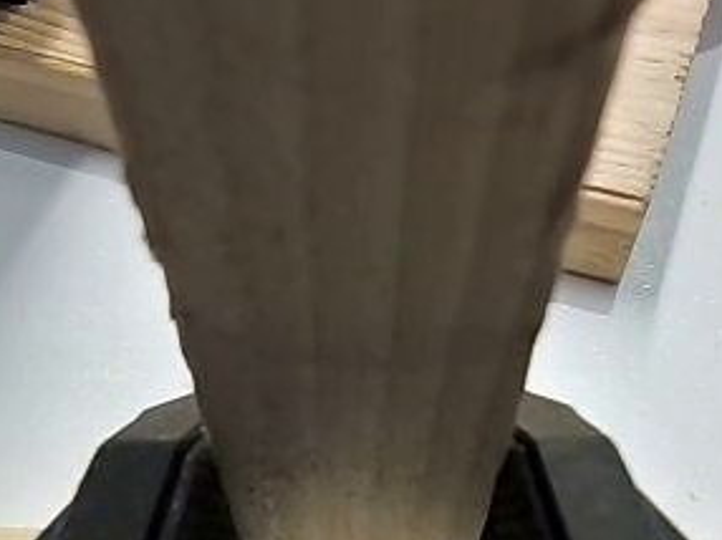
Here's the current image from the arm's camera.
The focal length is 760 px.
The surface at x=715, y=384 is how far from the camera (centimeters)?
15.7
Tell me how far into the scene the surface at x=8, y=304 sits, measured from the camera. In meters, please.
0.168
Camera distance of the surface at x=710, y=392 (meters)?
0.155
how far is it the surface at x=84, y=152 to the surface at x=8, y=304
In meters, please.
0.048
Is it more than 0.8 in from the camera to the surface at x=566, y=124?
yes
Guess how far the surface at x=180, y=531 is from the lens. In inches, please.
2.5
